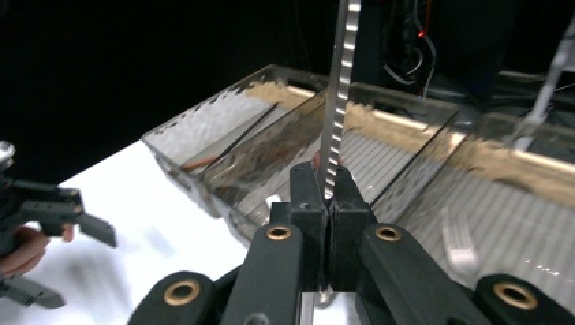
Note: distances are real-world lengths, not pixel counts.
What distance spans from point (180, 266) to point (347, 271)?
11.95 inches

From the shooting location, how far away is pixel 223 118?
20.18 inches

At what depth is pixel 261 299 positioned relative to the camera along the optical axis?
0.163ft

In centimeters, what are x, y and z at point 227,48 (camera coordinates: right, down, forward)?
(-23.6, -44.7, 115.9)

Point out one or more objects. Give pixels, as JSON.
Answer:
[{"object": "thin serrated metal knife", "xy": [342, 81]}]

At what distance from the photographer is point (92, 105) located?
80.1 centimetres

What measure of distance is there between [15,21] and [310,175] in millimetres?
860

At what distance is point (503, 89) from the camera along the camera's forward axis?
161.4 centimetres

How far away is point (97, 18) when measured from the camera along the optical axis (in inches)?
29.98

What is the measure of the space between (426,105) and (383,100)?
0.060 metres

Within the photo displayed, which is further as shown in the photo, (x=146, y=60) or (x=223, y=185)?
(x=146, y=60)

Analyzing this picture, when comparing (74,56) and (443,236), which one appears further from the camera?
(74,56)

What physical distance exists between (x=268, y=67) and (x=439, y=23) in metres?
1.472

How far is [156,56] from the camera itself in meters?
0.925

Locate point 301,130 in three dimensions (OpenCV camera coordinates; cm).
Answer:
(1.9, -4.5, 41.3)

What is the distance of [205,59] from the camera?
3.550 ft

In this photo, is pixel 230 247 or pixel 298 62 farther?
pixel 298 62

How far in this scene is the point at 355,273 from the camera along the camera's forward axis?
7.8 centimetres
